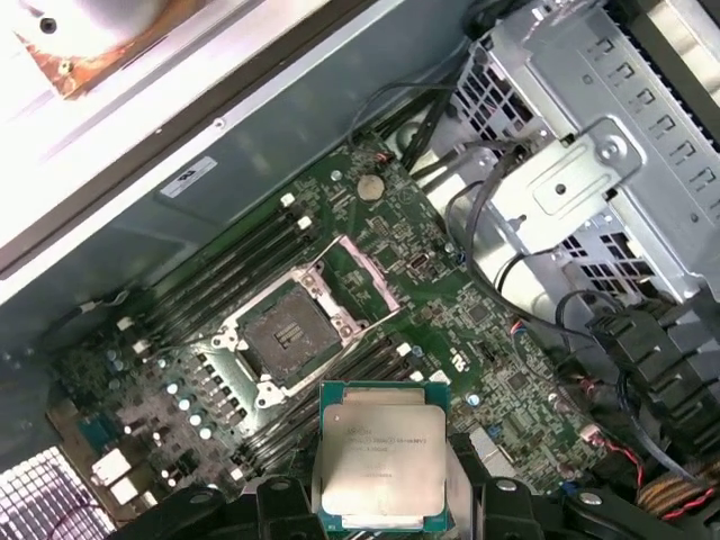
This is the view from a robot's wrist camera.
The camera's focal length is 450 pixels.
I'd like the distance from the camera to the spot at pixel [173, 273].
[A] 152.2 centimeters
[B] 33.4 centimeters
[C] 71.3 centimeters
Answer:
[B] 33.4 centimeters
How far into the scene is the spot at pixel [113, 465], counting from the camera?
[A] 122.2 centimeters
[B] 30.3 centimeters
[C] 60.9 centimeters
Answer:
[B] 30.3 centimeters
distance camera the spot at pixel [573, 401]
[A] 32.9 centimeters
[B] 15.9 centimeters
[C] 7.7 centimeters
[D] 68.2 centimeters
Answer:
[A] 32.9 centimeters
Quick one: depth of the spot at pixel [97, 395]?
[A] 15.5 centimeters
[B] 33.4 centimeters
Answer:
[B] 33.4 centimeters
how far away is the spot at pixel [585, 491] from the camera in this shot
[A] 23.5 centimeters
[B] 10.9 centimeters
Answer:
[B] 10.9 centimeters
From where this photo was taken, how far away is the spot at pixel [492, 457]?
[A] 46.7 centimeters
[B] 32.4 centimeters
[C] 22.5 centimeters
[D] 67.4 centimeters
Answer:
[B] 32.4 centimeters
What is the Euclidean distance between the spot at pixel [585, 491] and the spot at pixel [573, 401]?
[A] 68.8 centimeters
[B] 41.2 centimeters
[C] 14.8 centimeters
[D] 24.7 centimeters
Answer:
[D] 24.7 centimeters
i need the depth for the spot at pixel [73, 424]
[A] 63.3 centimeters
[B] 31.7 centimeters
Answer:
[B] 31.7 centimeters
